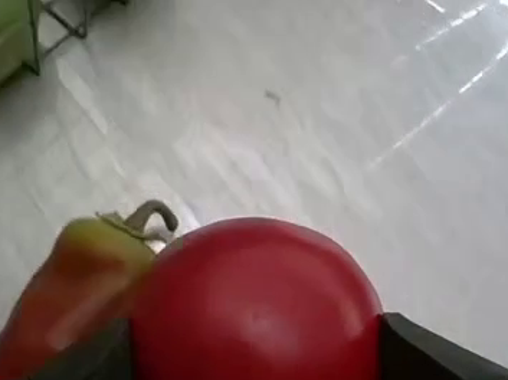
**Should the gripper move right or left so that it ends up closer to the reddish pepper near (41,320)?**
left

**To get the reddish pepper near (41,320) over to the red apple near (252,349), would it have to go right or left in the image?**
right

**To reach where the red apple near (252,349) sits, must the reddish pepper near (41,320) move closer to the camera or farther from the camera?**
closer

